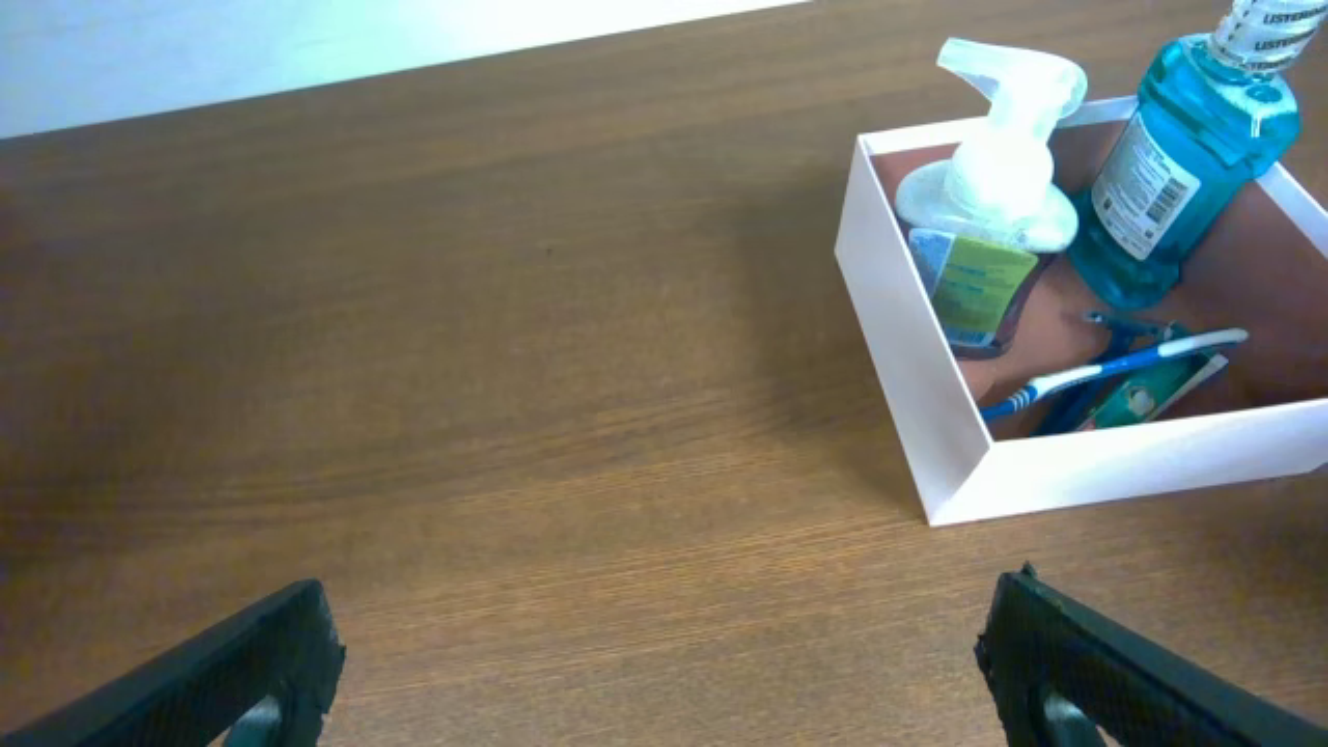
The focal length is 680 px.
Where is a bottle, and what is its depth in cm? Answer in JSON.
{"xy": [1214, 125], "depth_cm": 30.5}
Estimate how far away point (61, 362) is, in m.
0.443
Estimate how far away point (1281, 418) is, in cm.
26.6
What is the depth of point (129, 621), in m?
0.343
